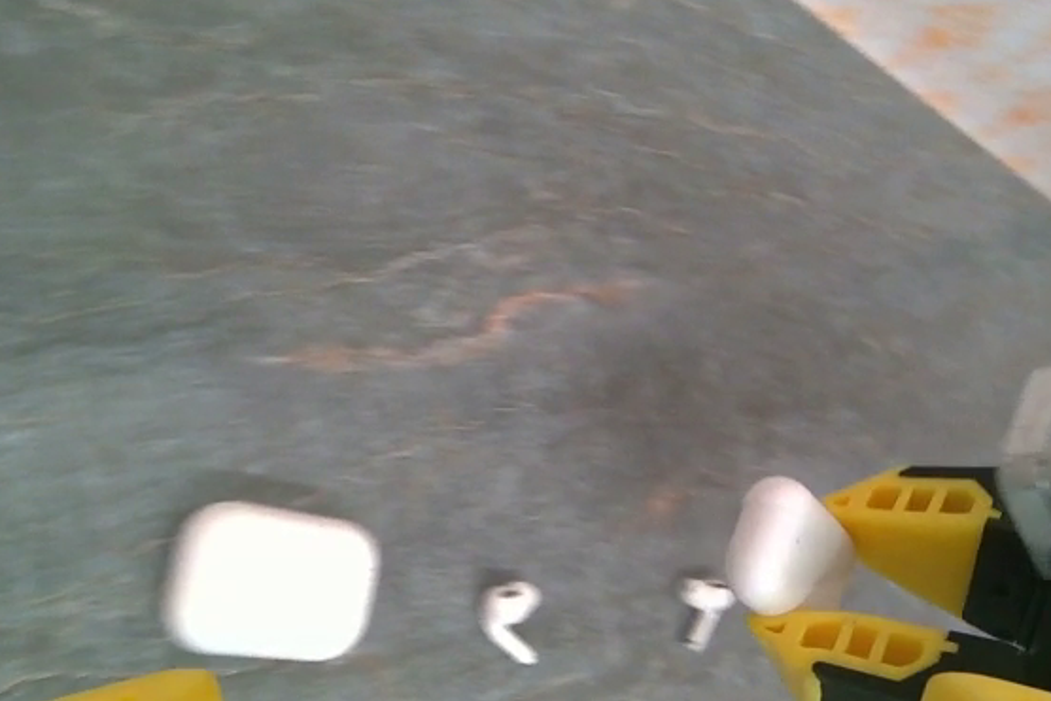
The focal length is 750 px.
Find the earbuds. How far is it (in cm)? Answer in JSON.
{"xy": [509, 616], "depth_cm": 27.7}
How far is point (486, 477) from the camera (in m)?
0.292
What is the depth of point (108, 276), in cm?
22.4
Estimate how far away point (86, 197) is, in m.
0.224
